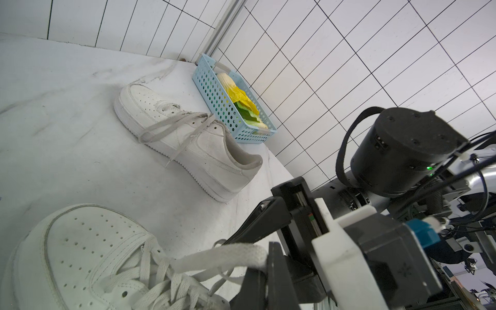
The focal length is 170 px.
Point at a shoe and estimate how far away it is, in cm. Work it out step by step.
Location: (186, 136)
Edges: (169, 158), (203, 112)
Size in the image = sqrt((203 - 169)^2 + (158 - 112)^2) = 57 px
Actual size ≈ 9.9 cm
Depth = focal length * actual size / size in the image = 170 * 9.9 / 57 = 29.5 cm
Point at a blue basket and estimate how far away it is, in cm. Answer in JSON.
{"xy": [247, 133], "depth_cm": 51.0}
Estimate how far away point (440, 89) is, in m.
0.524
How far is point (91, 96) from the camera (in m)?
0.290
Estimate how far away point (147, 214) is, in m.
0.249
